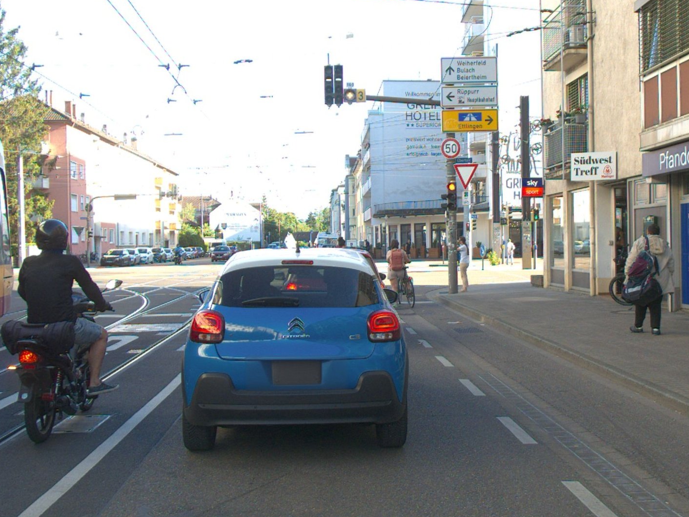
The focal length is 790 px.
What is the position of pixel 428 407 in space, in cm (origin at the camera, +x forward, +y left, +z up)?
(757, -81, -137)

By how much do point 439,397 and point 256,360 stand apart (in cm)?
306

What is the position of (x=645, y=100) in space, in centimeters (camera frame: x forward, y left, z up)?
(1435, -562, 281)

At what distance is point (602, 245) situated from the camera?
18632mm

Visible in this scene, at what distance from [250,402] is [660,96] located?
11.1 metres

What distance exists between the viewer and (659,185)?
50.9 feet

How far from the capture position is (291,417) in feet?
18.0

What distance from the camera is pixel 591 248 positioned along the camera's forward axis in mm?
18687

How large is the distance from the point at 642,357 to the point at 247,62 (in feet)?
39.2

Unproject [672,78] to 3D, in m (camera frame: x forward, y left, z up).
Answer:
(13.32, -5.69, 2.98)

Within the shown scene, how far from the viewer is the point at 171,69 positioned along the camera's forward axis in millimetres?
18193

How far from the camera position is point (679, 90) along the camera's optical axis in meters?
13.0

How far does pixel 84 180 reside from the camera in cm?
7431

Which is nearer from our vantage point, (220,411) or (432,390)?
(220,411)

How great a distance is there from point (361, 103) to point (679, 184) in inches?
430

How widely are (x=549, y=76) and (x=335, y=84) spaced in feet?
20.4

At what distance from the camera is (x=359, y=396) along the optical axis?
5514mm

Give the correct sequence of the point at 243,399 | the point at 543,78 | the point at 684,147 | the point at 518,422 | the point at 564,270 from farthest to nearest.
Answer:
the point at 543,78, the point at 564,270, the point at 684,147, the point at 518,422, the point at 243,399

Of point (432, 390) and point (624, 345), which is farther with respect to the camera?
point (624, 345)

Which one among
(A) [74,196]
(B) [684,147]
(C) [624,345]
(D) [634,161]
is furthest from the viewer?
(A) [74,196]

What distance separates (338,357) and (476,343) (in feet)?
23.5

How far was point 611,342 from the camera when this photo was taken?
10.8m

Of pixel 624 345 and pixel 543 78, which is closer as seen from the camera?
pixel 624 345
